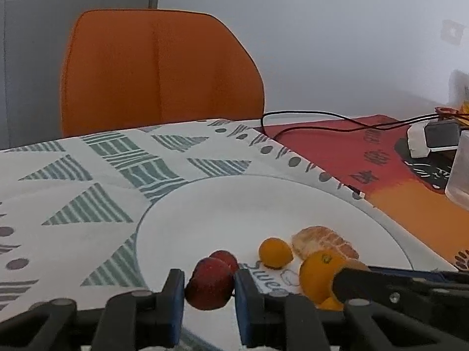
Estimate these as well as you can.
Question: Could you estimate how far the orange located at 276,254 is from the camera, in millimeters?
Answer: I'd estimate 274 mm.

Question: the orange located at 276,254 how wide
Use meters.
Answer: Roughly 0.026 m.

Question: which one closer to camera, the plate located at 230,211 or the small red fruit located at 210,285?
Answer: The small red fruit sits closer.

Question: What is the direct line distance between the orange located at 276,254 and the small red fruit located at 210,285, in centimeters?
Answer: 14.6 cm or so.

